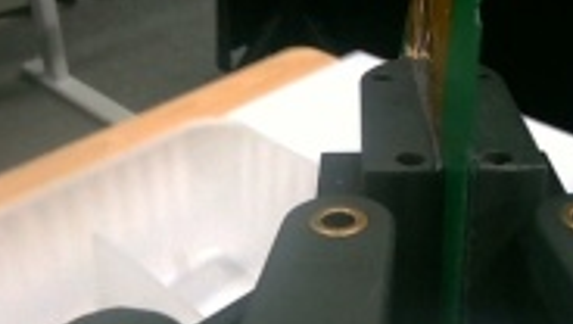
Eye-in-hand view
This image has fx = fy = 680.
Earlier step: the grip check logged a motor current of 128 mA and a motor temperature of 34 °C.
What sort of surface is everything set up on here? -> It looks like a white-topped table with a wood-coloured edge.
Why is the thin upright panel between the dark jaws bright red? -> It isn't red; the thin upright panel is green.
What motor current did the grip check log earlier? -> The grip check logged a motor current of 128 mA.
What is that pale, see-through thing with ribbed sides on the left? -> It looks like a translucent plastic tray or container.
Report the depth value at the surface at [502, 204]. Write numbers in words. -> eight centimetres
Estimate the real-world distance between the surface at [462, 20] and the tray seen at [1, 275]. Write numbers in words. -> thirty centimetres
